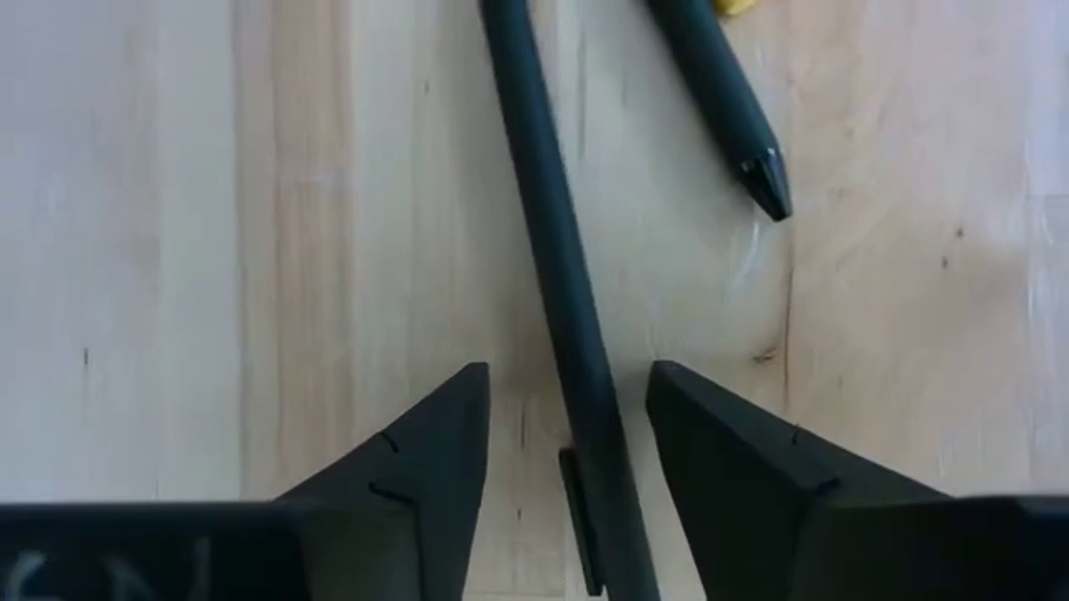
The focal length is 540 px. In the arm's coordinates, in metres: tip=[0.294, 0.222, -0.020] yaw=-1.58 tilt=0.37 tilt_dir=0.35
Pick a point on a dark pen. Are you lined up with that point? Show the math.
Dark pen: pixel (552, 284)
Going straight down, the gripper lands at: (586, 394)
Error right in the image ≈ -0.006 m
Error up in the image ≈ 0.022 m
Image right, in the arm's axes = (cos(yaw), sin(yaw)) = (cos(-1.58), sin(-1.58)) = (-0.009, -1.000)
Image up, in the arm's axes = (-sin(yaw), cos(yaw)) = (1.000, -0.009)
Move = error right × image right + error up × image up = -0.006 × (-0.009, -1.000) + 0.022 × (1.000, -0.009) = (0.022, 0.006) m
Goal = tip + move = (0.294, 0.222) + (0.022, 0.006) = (0.316, 0.228) m
Length of the move = √(0.022² + 0.006²) = 0.023 m
Lined up (within 0.02 m)? 0.023 ≥ 0.02, so no
